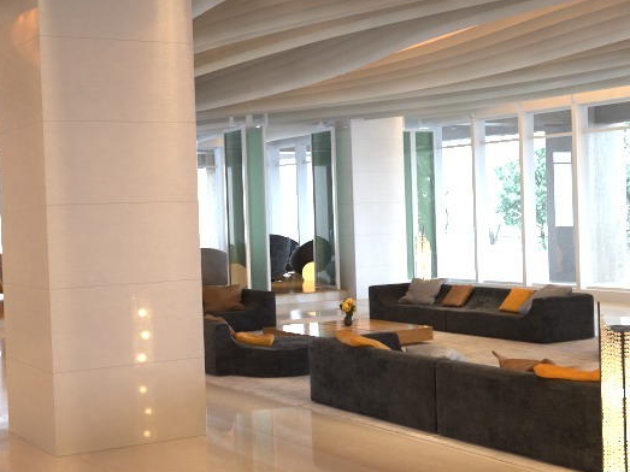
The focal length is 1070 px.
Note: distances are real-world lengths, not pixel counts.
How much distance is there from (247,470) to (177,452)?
0.84 meters

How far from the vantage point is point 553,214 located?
20.0m

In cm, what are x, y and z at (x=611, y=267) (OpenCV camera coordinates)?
(518, 56, 1886)

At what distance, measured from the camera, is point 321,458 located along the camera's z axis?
7622 millimetres

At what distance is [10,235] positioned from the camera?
8664 millimetres

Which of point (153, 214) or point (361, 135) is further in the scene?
point (361, 135)

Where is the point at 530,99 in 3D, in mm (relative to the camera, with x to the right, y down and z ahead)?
(3636, -2308, 18168)

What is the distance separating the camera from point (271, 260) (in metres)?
23.7

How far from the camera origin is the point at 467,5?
30.8 feet

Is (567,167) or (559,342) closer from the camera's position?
(559,342)

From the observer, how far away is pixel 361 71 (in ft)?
53.0

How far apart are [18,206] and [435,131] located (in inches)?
591

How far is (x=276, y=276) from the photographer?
2412 cm

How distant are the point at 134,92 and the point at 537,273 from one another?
1356 cm

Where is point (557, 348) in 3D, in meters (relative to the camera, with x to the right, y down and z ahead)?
(2.89, 1.35, 12.88)

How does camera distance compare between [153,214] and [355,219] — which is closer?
[153,214]

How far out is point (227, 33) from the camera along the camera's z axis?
10556mm

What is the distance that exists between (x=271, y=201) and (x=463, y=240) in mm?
7623

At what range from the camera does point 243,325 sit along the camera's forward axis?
15.6 metres

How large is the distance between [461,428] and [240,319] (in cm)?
797

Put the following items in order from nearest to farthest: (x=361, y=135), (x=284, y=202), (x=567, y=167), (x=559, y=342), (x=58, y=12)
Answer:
(x=58, y=12) < (x=559, y=342) < (x=567, y=167) < (x=361, y=135) < (x=284, y=202)

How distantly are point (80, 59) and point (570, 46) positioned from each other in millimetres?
6772

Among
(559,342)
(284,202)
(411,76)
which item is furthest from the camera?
(284,202)
